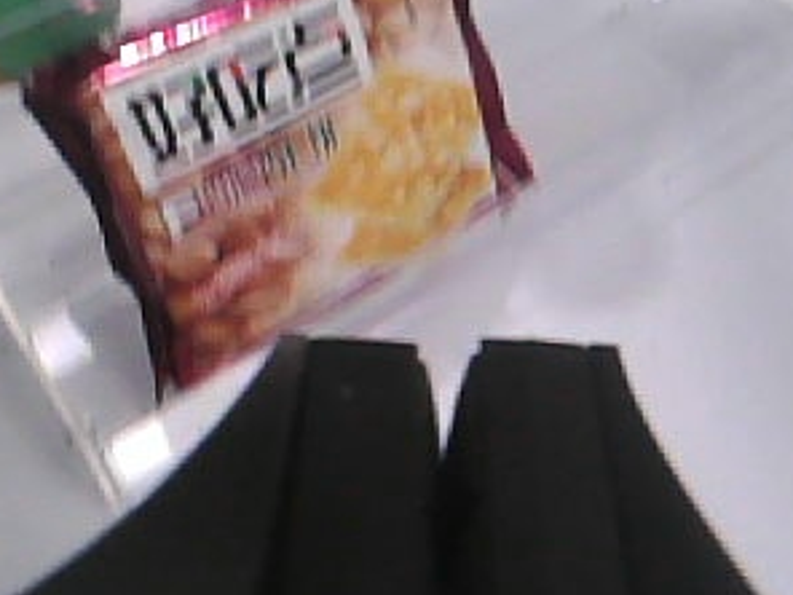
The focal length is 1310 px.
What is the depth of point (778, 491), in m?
0.403
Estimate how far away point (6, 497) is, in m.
0.406
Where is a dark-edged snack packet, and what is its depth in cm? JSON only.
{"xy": [290, 135], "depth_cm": 38.9}
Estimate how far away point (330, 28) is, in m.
0.386
